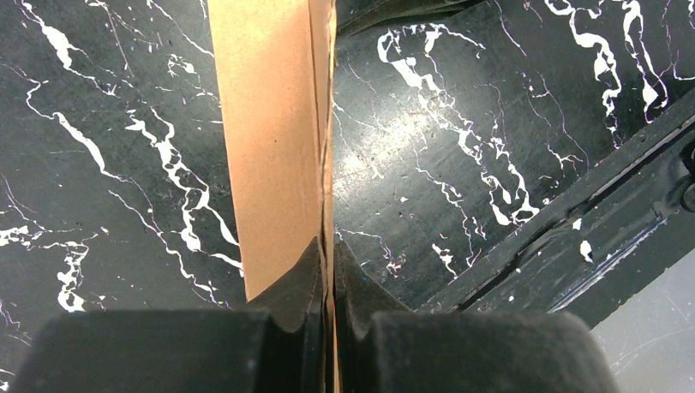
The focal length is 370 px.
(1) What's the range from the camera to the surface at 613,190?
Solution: Roughly 14.6 inches
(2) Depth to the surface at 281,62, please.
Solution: Roughly 7.3 inches
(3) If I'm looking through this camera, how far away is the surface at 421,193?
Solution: Roughly 12.8 inches
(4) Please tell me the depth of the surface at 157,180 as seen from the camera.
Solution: Roughly 10.9 inches
